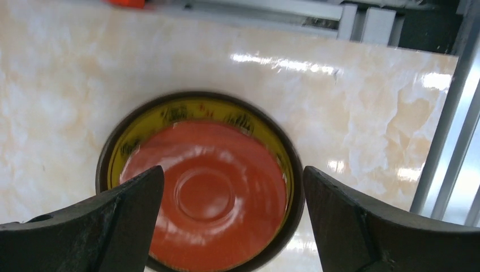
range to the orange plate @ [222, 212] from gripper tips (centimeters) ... 4.8
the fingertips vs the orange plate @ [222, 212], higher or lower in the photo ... higher
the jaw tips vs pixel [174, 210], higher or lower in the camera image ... higher
